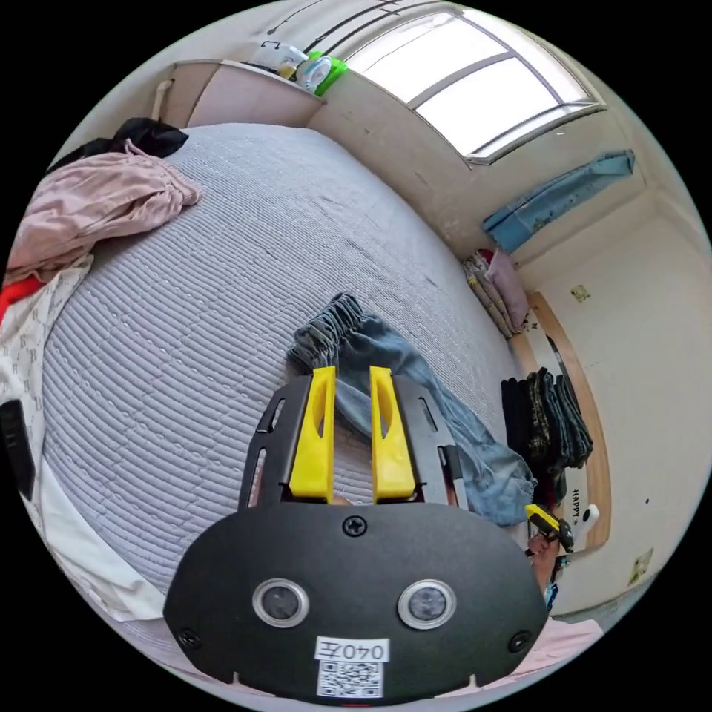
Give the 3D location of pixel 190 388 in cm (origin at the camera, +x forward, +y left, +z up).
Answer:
(19.4, 19.4, -2.8)

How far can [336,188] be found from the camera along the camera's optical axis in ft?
2.299

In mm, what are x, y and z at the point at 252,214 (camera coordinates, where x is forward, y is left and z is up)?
(352, 233, 324)

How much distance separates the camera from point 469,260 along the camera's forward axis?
178.0 cm

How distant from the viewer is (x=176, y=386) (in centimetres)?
18.3

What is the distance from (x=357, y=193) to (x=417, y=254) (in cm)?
43.7

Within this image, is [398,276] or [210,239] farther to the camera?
[398,276]

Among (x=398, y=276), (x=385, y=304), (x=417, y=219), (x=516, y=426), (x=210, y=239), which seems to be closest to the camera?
(x=210, y=239)

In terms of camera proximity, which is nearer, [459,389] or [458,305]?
[459,389]

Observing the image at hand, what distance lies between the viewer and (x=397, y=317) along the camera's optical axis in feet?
1.782

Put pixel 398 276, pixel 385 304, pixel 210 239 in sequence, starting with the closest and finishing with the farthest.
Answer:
pixel 210 239 < pixel 385 304 < pixel 398 276

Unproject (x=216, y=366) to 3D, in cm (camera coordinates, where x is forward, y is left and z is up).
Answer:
(22.4, 17.7, -0.4)

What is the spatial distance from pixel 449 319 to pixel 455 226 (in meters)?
1.524

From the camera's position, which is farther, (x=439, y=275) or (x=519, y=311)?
(x=519, y=311)

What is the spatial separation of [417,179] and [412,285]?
5.254ft

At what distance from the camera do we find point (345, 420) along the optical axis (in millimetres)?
312

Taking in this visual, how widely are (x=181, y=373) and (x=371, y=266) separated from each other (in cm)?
54.7

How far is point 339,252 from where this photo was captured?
494 mm

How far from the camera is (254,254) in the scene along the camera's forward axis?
322 millimetres

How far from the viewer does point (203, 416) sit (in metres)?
0.193

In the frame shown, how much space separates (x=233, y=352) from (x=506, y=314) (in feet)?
7.134

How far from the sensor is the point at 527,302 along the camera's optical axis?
1.776m

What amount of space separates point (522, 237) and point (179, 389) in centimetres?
249.3
